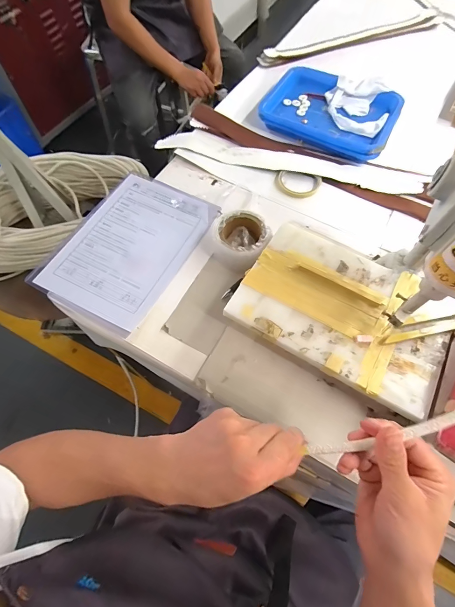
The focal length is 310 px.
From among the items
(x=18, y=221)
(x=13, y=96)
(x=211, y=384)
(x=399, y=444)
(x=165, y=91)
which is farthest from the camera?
(x=165, y=91)

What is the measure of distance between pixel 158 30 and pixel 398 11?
2.401 ft

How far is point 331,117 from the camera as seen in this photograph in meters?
0.696

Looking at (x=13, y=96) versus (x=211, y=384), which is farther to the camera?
(x=13, y=96)

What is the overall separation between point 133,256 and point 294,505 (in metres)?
0.566

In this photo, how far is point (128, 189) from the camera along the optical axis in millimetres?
623

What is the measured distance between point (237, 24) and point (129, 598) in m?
2.527

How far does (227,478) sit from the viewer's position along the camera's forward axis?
251 mm

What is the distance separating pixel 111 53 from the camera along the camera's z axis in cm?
106.0

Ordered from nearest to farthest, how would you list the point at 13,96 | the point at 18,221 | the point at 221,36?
the point at 18,221 → the point at 221,36 → the point at 13,96

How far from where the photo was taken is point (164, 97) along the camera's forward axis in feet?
5.113

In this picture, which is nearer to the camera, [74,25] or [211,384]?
[211,384]

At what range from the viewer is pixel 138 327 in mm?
501

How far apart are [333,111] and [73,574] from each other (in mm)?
872

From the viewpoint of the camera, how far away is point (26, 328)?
3.809ft

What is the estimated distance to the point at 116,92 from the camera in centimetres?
109.4

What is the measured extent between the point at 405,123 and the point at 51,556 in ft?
3.122

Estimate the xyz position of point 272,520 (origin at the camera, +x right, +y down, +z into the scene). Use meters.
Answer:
(0.082, 0.399, 0.577)

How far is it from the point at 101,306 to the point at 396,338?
1.477 ft

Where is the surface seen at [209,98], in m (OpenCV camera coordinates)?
(-0.060, -0.687, 1.047)

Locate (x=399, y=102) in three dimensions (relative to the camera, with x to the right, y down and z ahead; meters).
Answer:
(0.374, -0.437, 0.684)

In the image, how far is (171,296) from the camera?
0.530m

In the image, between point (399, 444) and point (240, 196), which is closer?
point (399, 444)
